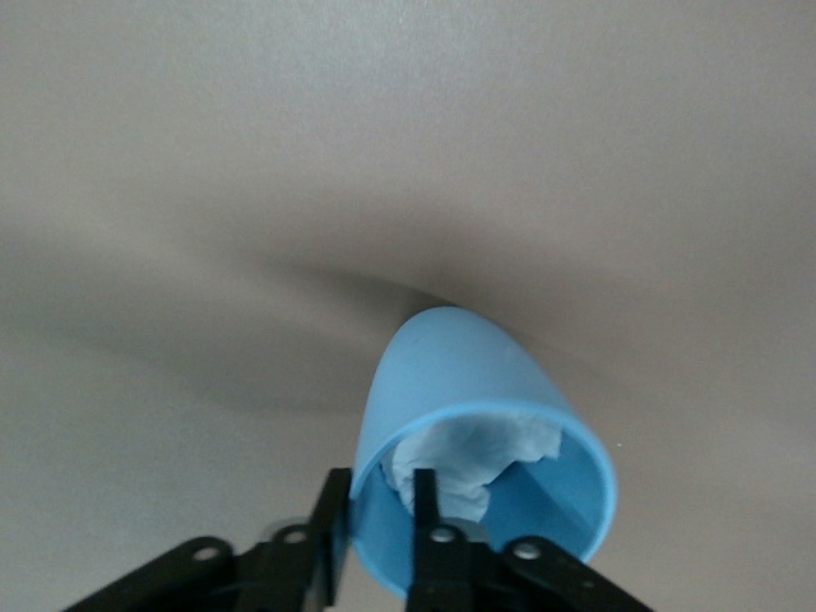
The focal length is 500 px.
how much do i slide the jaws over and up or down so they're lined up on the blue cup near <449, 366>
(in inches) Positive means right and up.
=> 0.9, 1.8
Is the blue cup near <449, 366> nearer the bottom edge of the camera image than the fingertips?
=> no
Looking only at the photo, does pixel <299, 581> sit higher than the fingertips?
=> no
